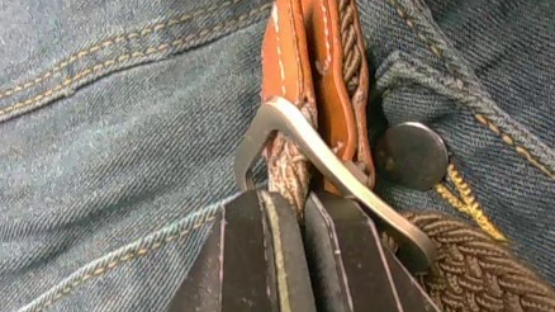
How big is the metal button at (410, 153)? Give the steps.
True size ≈ 1.5 cm
Edges: (384, 135), (444, 177)
Apparent size = √((444 − 384)² + (177 − 135)²) = 73 px
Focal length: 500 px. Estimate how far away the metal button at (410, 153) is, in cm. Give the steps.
Depth = focal length × true size ÷ apparent size = 500 × 1.5 ÷ 73 = 10.3 cm
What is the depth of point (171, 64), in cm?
13.8
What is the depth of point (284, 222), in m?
0.077
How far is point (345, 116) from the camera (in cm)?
9.3
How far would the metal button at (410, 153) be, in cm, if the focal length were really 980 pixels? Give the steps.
Depth = focal length × true size ÷ apparent size = 980 × 1.5 ÷ 73 = 20.1 cm
